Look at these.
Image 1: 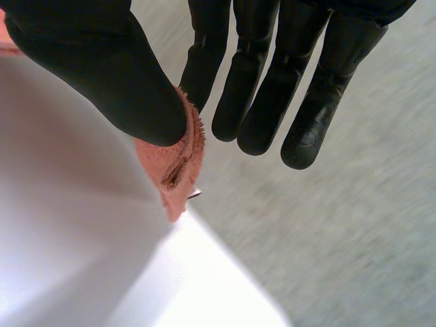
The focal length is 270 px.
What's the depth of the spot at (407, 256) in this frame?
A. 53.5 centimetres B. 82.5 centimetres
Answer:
A.
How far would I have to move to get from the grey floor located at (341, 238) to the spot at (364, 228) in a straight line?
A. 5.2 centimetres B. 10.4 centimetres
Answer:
A.
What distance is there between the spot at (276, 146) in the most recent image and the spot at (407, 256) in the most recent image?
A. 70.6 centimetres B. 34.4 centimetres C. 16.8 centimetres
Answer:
B.
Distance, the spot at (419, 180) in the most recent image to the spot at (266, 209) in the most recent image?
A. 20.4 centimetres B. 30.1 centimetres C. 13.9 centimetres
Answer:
B.
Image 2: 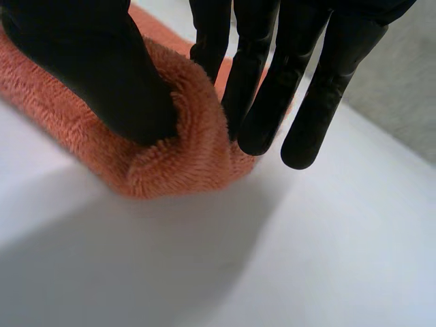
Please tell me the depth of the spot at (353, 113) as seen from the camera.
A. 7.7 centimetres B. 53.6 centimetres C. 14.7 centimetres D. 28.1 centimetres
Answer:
B.
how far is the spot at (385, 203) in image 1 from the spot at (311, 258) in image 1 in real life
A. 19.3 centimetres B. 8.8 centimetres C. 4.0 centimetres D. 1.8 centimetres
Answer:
A.
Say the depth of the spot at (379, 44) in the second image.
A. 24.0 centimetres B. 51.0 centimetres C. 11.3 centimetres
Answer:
B.
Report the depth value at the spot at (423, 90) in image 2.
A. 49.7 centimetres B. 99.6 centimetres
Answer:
A.
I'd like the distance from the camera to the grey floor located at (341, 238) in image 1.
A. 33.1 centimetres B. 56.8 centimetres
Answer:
B.
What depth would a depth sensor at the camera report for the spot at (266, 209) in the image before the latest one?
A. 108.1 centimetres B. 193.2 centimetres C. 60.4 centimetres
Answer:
C.
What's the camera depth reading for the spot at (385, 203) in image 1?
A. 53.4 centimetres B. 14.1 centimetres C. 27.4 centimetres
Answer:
A.
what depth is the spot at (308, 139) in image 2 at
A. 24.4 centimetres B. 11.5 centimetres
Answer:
B.
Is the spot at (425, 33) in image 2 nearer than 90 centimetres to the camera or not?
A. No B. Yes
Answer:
B.
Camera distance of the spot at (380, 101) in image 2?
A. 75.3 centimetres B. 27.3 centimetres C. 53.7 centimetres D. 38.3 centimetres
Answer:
C.
